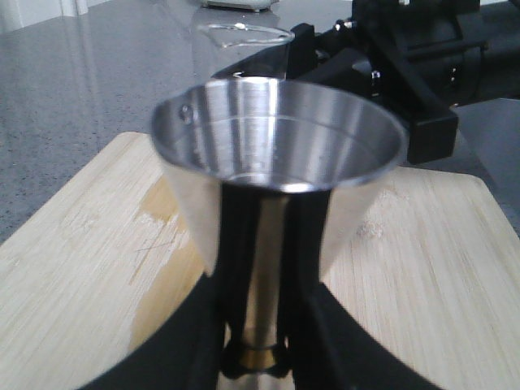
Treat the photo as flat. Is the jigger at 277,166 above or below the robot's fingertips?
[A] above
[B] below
[A] above
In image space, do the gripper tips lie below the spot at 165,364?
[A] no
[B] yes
[A] no
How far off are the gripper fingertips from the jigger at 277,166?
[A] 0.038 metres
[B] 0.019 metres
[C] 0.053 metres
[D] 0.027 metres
[A] 0.038 metres
